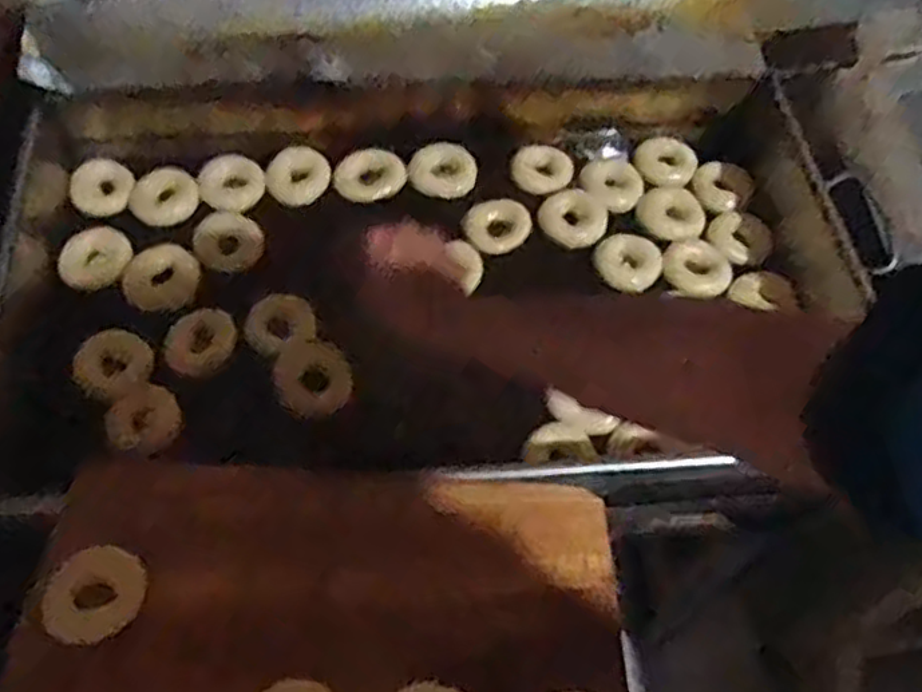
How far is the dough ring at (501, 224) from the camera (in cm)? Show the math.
Edges: (462, 227), (532, 227)
Physical size ≈ 8.1 cm
Size in pixels = 532 − 462 = 70 px
Focal length ≈ 850 px
Distance from the camera = focal length × physical size / size in pixels = 850 × 8.1 / 70 = 98.4 cm
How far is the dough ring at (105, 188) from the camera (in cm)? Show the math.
Edges: (68, 185), (135, 185)
Physical size ≈ 7.6 cm
Size in pixels = 135 − 68 = 67 px
Distance from the camera = focal length × physical size / size in pixels = 850 × 7.6 / 67 = 96.4 cm
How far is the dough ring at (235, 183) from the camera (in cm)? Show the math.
Edges: (197, 183), (265, 183)
Physical size ≈ 7.9 cm
Size in pixels = 265 − 197 = 68 px
Distance from the camera = focal length × physical size / size in pixels = 850 × 7.9 / 68 = 98.8 cm
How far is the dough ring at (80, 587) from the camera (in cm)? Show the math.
Edges: (40, 595), (146, 595)
Physical size ≈ 7.6 cm
Size in pixels = 146 − 40 = 106 px
Distance from the camera = focal length × physical size / size in pixels = 850 × 7.6 / 106 = 60.9 cm
